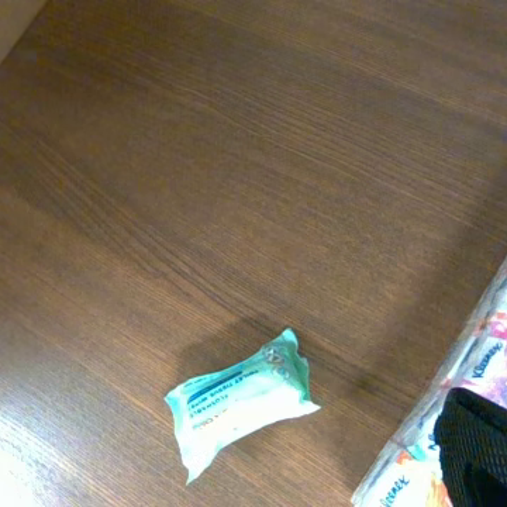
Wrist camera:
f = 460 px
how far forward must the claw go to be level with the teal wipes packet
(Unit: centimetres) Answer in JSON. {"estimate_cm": 19.0}
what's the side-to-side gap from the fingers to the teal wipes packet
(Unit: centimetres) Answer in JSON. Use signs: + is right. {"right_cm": 1.3}
